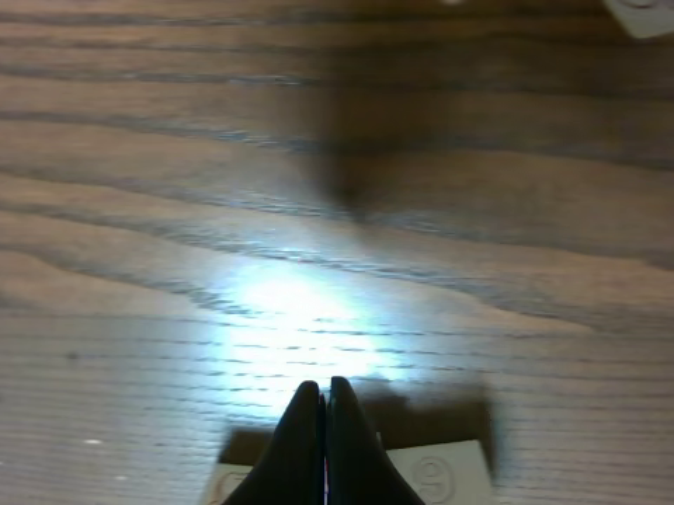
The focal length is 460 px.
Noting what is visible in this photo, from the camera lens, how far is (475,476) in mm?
137

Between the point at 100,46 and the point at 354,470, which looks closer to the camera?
the point at 354,470

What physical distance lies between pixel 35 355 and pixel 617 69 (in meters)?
0.193

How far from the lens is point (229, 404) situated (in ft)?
0.494

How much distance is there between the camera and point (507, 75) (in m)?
0.114

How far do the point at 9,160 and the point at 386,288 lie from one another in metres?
0.118

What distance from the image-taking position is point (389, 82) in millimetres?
116

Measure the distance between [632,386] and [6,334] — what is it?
20.1cm

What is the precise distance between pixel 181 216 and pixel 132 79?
0.130 feet

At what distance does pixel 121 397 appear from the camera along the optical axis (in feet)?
0.503

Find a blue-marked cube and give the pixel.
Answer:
(666, 11)

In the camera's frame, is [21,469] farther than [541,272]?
Yes

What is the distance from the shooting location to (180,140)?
0.125 m

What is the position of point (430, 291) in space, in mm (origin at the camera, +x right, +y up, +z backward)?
(27, -11, -133)

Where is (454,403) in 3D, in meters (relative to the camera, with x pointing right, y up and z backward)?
(0.036, -0.047, -0.144)

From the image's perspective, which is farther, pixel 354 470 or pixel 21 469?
pixel 21 469

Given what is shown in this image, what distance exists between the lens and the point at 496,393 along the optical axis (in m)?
0.142

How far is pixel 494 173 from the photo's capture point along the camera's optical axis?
0.122 metres
